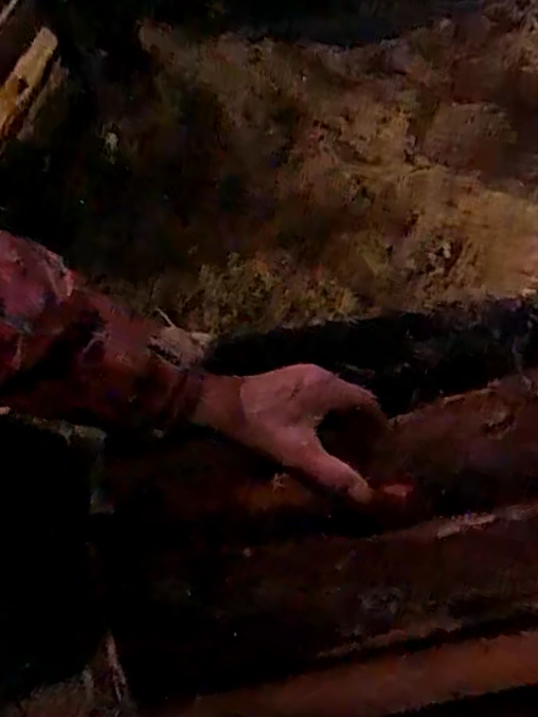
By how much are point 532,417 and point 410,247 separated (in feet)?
3.549

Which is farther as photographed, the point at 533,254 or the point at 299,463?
the point at 533,254

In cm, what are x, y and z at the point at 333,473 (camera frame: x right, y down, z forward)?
(4.6, 8.3, 45.7)

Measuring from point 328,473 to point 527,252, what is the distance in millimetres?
1181

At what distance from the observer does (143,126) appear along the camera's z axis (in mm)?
1227

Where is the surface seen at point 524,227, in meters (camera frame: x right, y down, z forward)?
(0.571, -0.289, 1.512)

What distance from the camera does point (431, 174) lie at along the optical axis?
4.816 ft

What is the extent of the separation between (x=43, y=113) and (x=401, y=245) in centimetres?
77.1

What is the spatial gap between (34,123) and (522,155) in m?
0.995

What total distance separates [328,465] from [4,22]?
0.999m

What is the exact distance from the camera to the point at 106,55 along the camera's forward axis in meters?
1.129

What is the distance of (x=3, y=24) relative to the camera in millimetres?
1095

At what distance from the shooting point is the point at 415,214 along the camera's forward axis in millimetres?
1491

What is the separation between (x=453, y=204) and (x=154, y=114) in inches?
27.77

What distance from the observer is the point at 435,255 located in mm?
1428

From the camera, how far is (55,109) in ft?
3.942

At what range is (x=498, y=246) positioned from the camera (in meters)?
1.512

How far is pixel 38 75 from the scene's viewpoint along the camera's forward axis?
116.1 cm

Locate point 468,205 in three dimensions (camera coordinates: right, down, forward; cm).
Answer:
(44.7, -33.7, 151.5)
